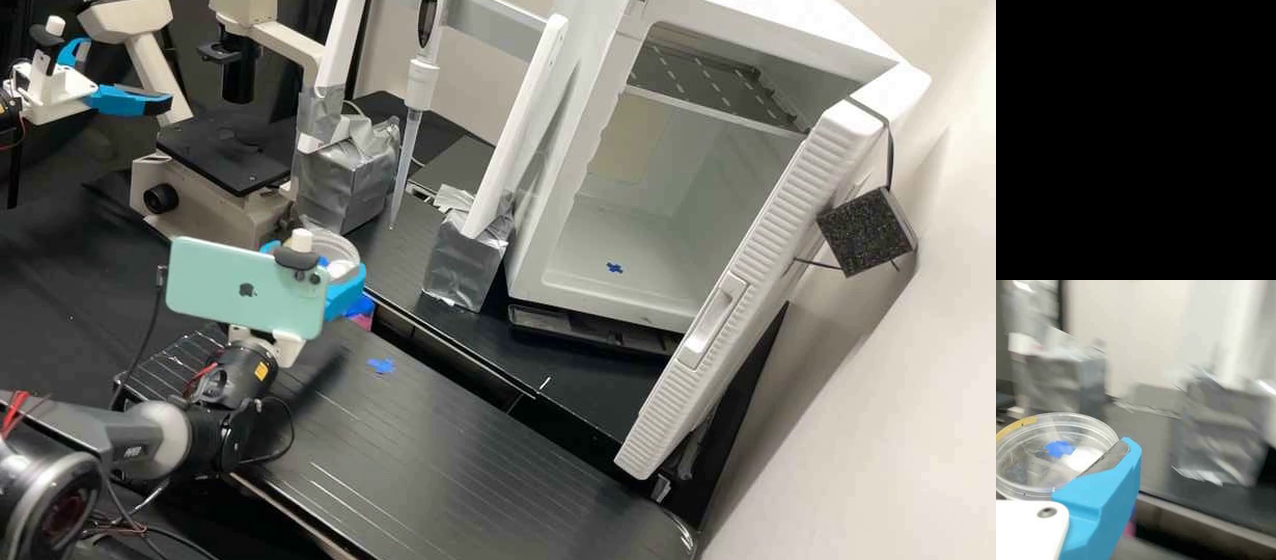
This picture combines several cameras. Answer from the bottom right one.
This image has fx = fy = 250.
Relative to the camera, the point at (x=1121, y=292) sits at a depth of 1.00 meters.
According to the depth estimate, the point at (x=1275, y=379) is 0.31 meters from the camera.
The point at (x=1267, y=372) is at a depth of 0.32 meters.
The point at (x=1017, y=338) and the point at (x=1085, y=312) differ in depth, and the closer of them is the point at (x=1017, y=338).
